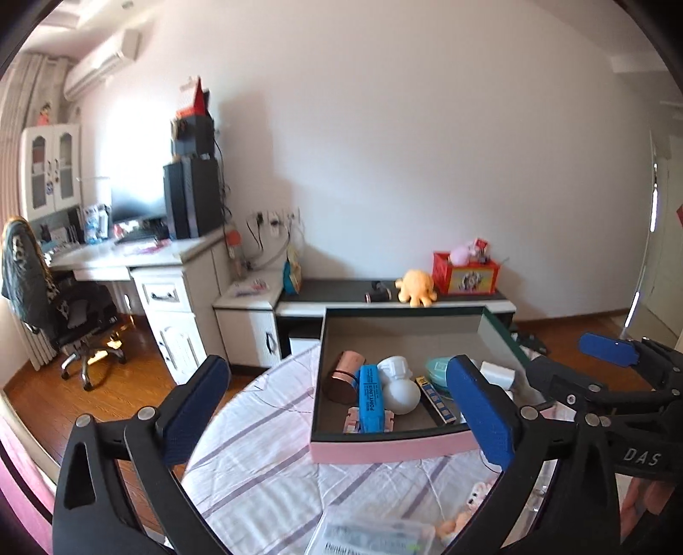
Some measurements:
Find out if the shallow rectangular tray at (384, 453) is farther than 10 centimeters from the camera
(yes/no)
If it isn't there, say "none".

yes

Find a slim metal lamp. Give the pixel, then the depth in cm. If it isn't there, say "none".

none

Estimate the distance from the camera to the shiny copper cylinder. If it isn't there, say "none".

28.2 centimeters

